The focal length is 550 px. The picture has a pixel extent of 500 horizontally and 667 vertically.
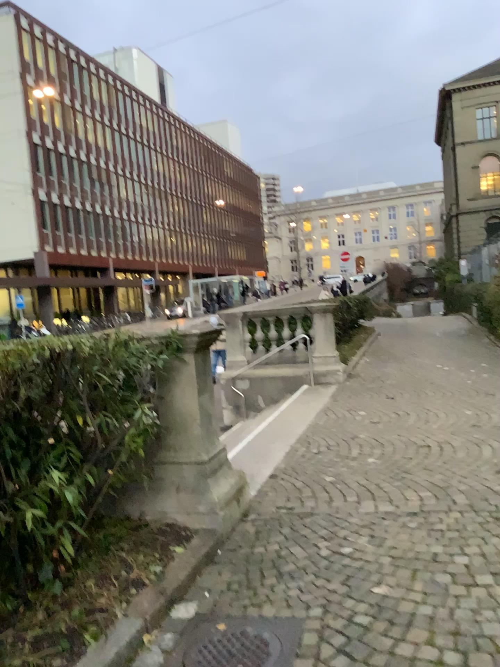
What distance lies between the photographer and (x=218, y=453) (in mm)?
4145

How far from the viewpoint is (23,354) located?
2.63 meters

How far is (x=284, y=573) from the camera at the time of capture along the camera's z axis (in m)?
3.23

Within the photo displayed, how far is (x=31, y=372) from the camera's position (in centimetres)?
286

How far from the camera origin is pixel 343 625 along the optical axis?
105 inches

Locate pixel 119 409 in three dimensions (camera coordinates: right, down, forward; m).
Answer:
(-0.80, 0.51, 3.39)

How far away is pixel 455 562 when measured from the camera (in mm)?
3086

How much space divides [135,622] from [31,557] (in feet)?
2.35

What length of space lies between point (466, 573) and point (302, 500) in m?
1.54

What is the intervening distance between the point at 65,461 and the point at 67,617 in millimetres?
767

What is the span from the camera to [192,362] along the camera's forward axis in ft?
13.0

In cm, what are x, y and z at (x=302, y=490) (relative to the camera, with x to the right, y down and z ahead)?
(44, 134, 452)

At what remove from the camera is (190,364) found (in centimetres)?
394

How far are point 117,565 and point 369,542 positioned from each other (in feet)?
5.11

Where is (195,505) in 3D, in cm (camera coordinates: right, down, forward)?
(-38, 127, 390)

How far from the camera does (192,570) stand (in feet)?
10.8

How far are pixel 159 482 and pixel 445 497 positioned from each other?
2082 millimetres
